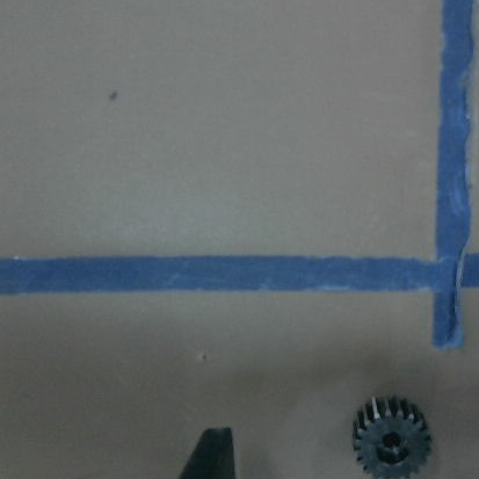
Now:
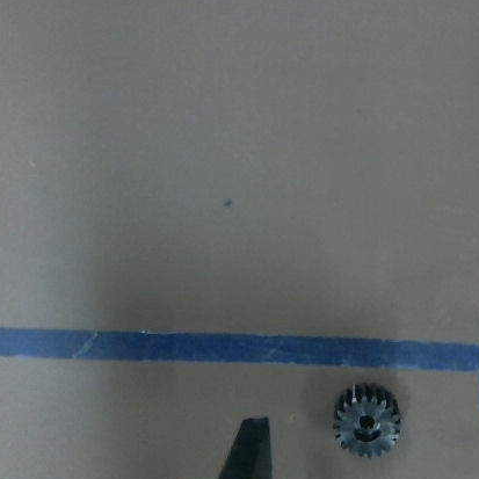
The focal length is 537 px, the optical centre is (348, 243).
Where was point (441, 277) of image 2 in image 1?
[371, 179]
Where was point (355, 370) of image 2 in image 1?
[277, 297]
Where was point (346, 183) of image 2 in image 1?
[253, 68]
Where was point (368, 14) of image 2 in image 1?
out of view
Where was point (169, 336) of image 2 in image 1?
[49, 263]
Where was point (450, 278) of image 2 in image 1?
[382, 180]
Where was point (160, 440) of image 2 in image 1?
[44, 392]
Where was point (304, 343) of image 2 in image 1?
[213, 265]
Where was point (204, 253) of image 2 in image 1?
[87, 158]
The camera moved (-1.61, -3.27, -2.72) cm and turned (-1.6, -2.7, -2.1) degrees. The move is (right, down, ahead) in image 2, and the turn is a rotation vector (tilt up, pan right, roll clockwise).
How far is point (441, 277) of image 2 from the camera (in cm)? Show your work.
In image 1: (371, 179)
Lens distortion: small
Corrected for the turn = (371, 179) rotated by (1.6, 2.7, 2.1) degrees = (399, 165)
Parallax in y = 165 - 277 = -112 px
Pixels from centre = 165 - 243 = -78 px
Depth = (focal length × move down - pixels from centre × move ahead) / parallax = (537 × (-3.27) - (-78) × (-2.72)) / (-112) = (-1755.99 - 212.16) / (-112) = -1968.15 / (-112) = 17.6 cm
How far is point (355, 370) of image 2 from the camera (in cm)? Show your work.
In image 1: (277, 297)
Lens distortion: small
Corrected for the turn = (277, 297) rotated by (1.6, 2.7, 2.1) degrees = (301, 279)
Parallax in y = 279 - 370 = -91 px
Pixels from centre = 279 - 243 = 36 px
Depth = (focal length × move down - pixels from centre × move ahead) / parallax = (537 × (-3.27) - 36 × (-2.72)) / (-91) = (-1755.99 - (-97.92)) / (-91) = -1658.07 / (-91) = 18.2 cm
